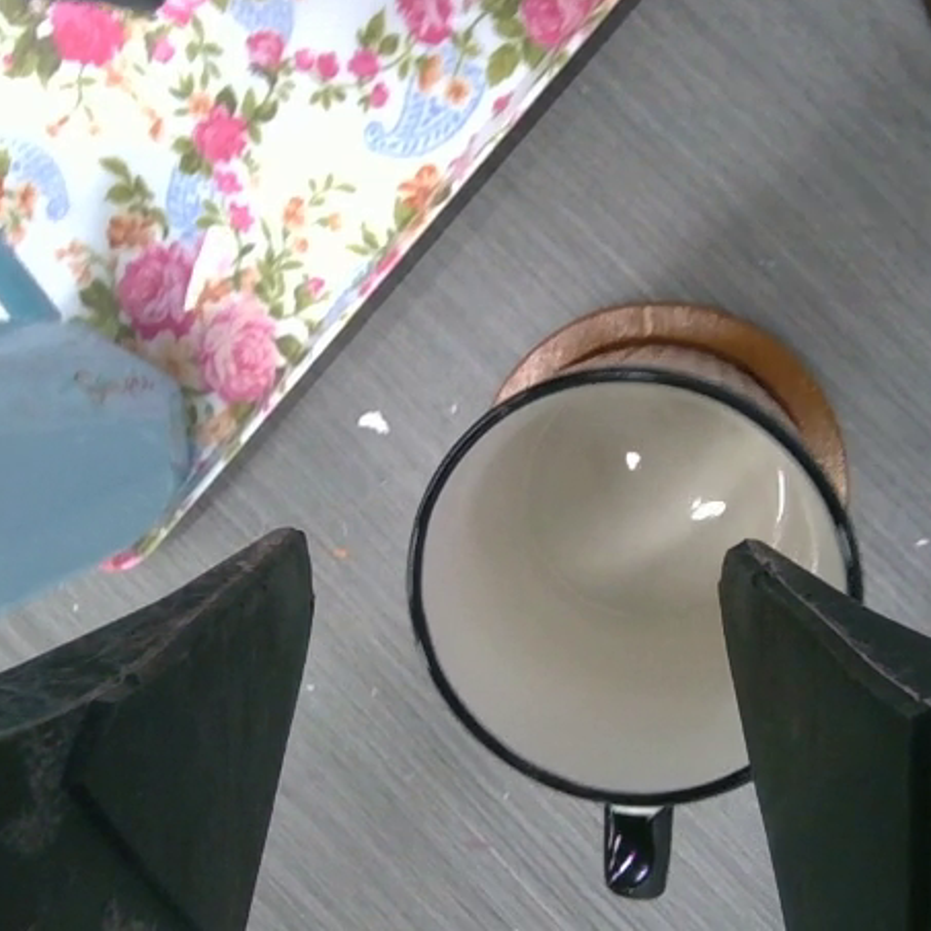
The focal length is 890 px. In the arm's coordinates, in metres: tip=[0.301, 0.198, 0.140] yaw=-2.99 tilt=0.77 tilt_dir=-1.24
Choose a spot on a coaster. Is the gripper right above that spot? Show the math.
Coaster: pixel (629, 325)
Where the gripper would land: (588, 461)
Error right in the picture ≈ 0.012 m
Error up in the picture ≈ 0.041 m
Picture right, in the arm's axes = (cos(yaw), sin(yaw)) = (cos(-2.99), sin(-2.99)) = (-0.989, -0.151)
Picture up, in the arm's axes = (-sin(yaw), cos(yaw)) = (0.151, -0.989)
Move = error right × picture right + error up × picture up = 0.012 × (-0.989, -0.151) + 0.041 × (0.151, -0.989) = (-0.006, -0.042) m
New position = tip + move = (0.301, 0.198) + (-0.006, -0.042) = (0.295, 0.156) m
Distance to move = √((-0.006)² + (-0.042)²) = 0.042 m
Lined up (within 0.02 m)? 0.042 ≥ 0.02, so no
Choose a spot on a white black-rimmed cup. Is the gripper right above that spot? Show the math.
White black-rimmed cup: pixel (636, 467)
Where the gripper would land: (588, 461)
Error right in the picture ≈ 0.014 m
Error up in the picture ≈ -0.001 m
Picture right, in the arm's axes = (cos(yaw), sin(yaw)) = (cos(-2.99), sin(-2.99)) = (-0.989, -0.151)
Picture up, in the arm's axes = (-sin(yaw), cos(yaw)) = (0.151, -0.989)
Move = error right × picture right + error up × picture up = 0.014 × (-0.989, -0.151) + (-0.001) × (0.151, -0.989) = (-0.014, -0.001) m
New position = tip + move = (0.301, 0.198) + (-0.014, -0.001) = (0.287, 0.197) m
Distance to move = √((-0.014)² + (-0.001)²) = 0.014 m
Lined up (within 0.02 m)? 0.014 < 0.02, so yes
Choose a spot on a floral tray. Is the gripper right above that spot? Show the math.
Floral tray: pixel (212, 155)
Where the gripper would land: (588, 461)
Error right in the picture ≈ -0.119 m
Error up in the picture ≈ 0.094 m
Picture right, in the arm's axes = (cos(yaw), sin(yaw)) = (cos(-2.99), sin(-2.99)) = (-0.989, -0.151)
Picture up, in the arm's axes = (-sin(yaw), cos(yaw)) = (0.151, -0.989)
Move = error right × picture right + error up × picture up = -0.119 × (-0.989, -0.151) + 0.094 × (0.151, -0.989) = (0.132, -0.075) m
New position = tip + move = (0.301, 0.198) + (0.132, -0.075) = (0.433, 0.123) m
Distance to move = √(0.132² + (-0.075)²) = 0.152 m
Lined up (within 0.02 m)? 0.152 ≥ 0.02, so no
